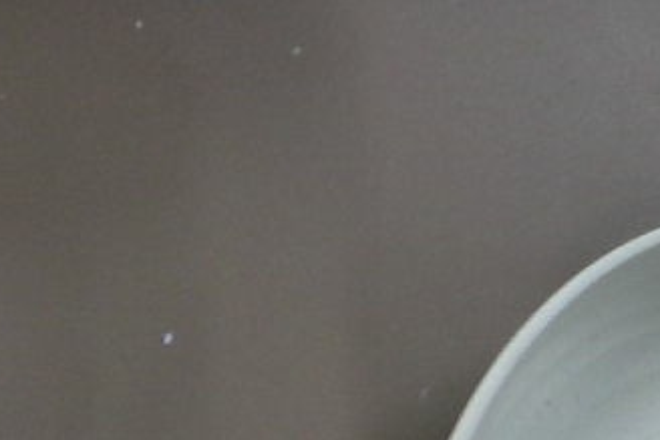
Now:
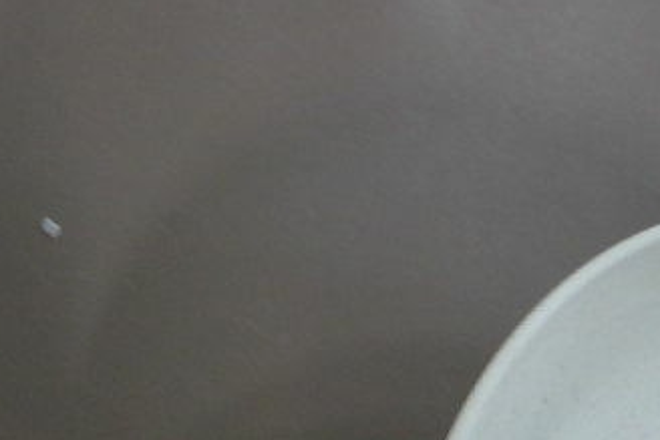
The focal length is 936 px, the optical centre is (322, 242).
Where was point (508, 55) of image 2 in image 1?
out of view
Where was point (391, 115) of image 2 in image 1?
out of view
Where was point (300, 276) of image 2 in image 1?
out of view
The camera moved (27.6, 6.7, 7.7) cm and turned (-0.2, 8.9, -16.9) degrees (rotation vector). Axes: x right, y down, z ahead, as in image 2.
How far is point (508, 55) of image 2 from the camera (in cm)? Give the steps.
In image 1: out of view, so can't triangulate
Estimated depth ≈ 27.3 cm
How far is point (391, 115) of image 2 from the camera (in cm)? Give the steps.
In image 1: out of view, so can't triangulate
Estimated depth ≈ 25.5 cm
